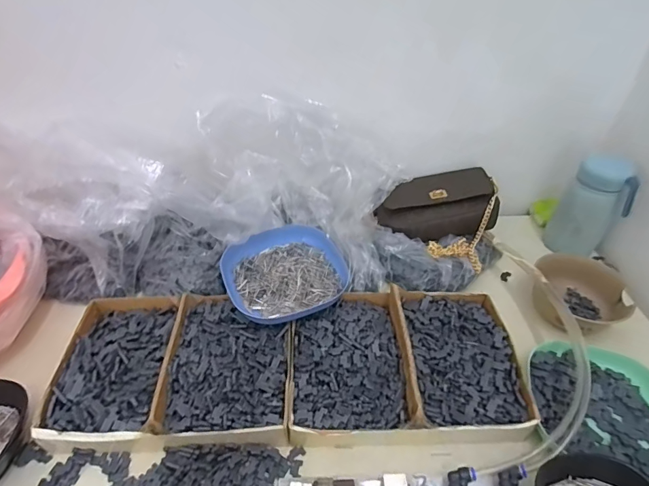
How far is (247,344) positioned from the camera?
1.483 ft

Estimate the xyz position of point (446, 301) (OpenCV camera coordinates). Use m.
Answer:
(0.149, 0.072, 0.509)

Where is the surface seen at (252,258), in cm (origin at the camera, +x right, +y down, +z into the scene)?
(-9.3, 2.1, 53.3)

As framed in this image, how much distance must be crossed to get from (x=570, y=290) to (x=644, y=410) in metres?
0.173

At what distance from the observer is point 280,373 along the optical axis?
436mm

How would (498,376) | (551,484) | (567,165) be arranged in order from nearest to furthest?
1. (551,484)
2. (498,376)
3. (567,165)

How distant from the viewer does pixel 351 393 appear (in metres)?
0.426

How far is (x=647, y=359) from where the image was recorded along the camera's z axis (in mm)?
511

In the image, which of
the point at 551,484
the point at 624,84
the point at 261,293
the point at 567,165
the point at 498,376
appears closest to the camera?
the point at 551,484

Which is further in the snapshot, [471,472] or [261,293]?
[261,293]

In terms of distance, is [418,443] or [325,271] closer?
[418,443]

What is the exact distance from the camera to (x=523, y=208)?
69.1 centimetres

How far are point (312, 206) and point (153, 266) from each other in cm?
22.4

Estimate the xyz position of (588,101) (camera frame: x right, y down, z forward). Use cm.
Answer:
(37.6, -20.2, 59.2)

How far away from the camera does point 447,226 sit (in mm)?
584

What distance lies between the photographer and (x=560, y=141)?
628 mm

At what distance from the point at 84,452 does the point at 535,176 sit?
69.9 cm

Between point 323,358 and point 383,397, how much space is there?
7.3cm

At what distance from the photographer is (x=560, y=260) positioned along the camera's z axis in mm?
535

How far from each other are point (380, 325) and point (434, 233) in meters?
0.182

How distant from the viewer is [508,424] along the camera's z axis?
396mm

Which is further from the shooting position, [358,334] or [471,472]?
[358,334]

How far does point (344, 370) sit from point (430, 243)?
0.769 feet
